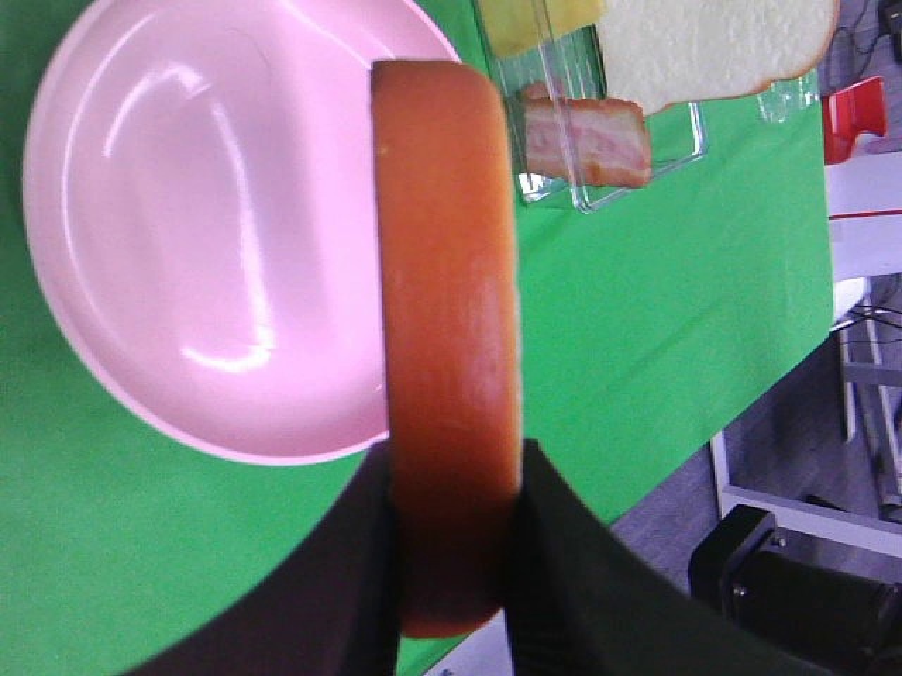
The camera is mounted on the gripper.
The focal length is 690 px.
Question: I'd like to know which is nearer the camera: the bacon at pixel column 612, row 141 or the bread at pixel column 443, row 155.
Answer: the bread

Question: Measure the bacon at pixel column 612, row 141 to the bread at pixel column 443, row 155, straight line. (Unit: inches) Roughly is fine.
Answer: ~11 inches

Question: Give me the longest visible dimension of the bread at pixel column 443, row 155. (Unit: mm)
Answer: ~79 millimeters

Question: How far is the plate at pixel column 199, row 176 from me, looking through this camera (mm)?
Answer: ~276 millimeters

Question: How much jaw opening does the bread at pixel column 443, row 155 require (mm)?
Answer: ~17 millimeters

